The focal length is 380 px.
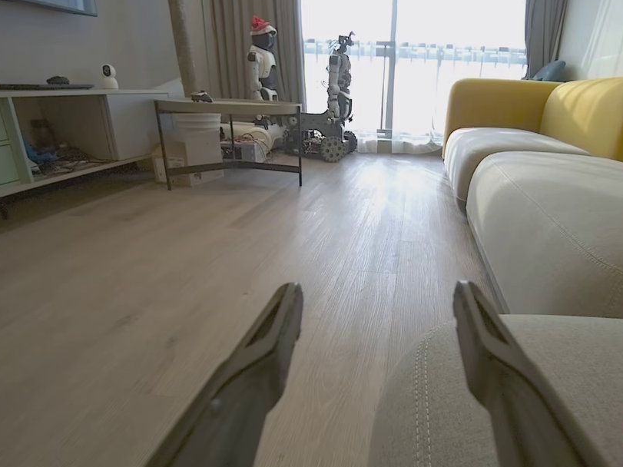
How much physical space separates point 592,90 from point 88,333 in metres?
2.185

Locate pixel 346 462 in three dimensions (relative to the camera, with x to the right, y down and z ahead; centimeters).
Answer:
(5.4, 35.5, 59.2)

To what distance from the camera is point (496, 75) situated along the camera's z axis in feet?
10.853

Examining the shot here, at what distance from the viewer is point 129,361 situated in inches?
33.99

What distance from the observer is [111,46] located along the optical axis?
2.429 m

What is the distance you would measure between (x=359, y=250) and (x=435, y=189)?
1042mm

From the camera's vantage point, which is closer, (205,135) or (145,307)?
(145,307)

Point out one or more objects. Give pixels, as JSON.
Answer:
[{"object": "small table", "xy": [230, 110]}]

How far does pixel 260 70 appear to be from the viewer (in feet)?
10.375

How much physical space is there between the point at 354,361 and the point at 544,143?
4.406ft

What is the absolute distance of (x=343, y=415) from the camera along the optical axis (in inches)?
26.69

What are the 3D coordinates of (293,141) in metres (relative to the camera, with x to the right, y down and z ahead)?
(-0.147, -0.818, 3.475)

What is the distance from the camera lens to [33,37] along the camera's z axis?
198.7cm

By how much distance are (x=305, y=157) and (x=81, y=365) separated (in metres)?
2.656

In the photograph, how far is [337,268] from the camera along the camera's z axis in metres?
1.247

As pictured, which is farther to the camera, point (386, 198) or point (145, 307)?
point (386, 198)

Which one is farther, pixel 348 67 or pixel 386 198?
pixel 348 67

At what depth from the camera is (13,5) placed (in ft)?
6.181
